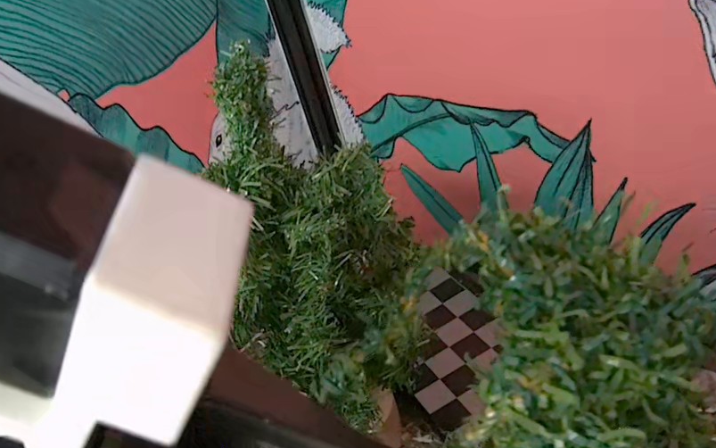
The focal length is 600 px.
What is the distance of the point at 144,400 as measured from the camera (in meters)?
0.079

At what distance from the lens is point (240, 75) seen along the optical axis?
444mm

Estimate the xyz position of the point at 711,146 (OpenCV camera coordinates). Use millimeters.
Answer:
(292, -52, 593)

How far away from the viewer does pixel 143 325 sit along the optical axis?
0.238ft

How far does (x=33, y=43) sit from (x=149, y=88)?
13.9 centimetres

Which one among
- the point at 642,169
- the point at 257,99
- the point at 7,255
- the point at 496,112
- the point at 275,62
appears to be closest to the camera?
the point at 7,255

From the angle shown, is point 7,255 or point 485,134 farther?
point 485,134

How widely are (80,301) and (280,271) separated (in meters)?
0.392

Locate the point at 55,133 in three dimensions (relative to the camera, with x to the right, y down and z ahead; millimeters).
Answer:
(-45, -12, 86)

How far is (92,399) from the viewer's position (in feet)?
0.259

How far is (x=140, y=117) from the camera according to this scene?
0.725 meters

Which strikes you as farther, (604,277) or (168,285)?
(604,277)

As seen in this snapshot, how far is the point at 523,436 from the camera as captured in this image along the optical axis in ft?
0.473

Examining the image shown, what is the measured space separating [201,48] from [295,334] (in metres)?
0.437

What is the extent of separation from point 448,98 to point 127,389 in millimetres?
707

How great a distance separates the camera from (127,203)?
0.082m

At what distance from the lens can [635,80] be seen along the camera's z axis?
0.610m

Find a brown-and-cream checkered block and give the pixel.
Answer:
(459, 347)
